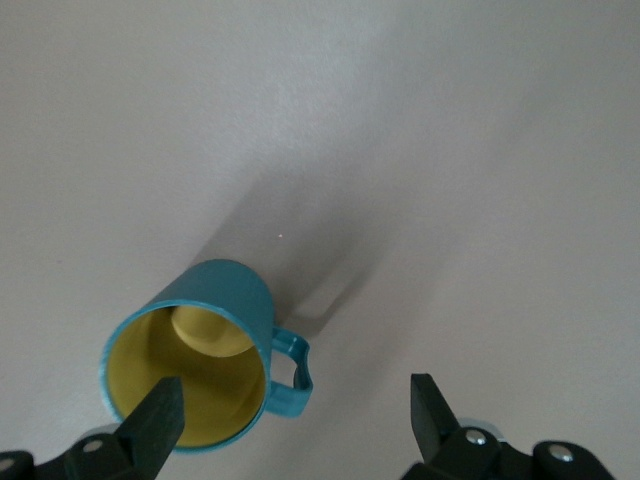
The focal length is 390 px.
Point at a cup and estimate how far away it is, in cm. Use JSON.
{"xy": [207, 332], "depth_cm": 27.6}
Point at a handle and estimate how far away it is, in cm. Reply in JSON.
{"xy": [287, 400], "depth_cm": 22.0}
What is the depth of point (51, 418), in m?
0.292
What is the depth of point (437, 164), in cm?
27.1
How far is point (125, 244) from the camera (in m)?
0.270
